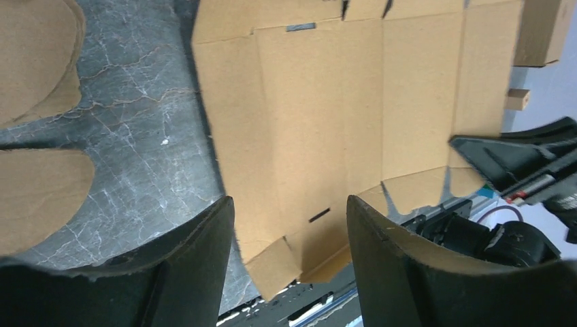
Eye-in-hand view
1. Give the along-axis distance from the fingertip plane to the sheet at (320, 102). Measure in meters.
approximately 0.128 meters
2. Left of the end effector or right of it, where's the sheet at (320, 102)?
right
